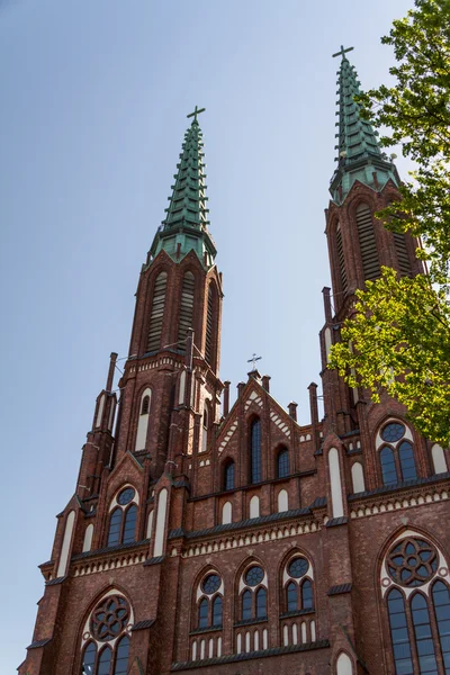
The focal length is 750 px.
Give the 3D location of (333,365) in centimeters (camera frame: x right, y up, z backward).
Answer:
(275, -70, -1898)

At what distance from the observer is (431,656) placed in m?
22.6

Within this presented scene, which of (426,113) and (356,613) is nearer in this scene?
(426,113)

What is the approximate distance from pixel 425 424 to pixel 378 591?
32.5 ft

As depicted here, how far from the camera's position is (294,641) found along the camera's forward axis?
24.8 meters

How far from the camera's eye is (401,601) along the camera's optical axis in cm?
2405

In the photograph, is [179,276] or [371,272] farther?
[179,276]

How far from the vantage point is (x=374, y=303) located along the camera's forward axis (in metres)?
18.1

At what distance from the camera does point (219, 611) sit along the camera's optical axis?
27.1 metres

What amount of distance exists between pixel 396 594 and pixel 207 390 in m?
16.9

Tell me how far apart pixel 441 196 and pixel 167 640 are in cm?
1867

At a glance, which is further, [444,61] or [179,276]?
[179,276]

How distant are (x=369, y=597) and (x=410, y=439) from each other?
6.24 metres

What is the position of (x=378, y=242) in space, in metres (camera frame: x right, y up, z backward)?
(7.49, 4.64, -36.53)

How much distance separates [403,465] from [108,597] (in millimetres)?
12516

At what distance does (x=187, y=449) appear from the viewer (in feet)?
109

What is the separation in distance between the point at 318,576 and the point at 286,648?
8.61 feet

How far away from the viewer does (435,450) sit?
26891mm

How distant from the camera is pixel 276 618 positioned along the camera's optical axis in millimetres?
25594

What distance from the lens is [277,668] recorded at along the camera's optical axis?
24203 mm

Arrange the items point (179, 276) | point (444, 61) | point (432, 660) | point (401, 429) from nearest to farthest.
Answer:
point (444, 61) → point (432, 660) → point (401, 429) → point (179, 276)

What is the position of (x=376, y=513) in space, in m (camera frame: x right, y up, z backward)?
(5.24, -6.09, -25.92)

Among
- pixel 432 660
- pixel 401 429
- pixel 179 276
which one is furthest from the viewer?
pixel 179 276
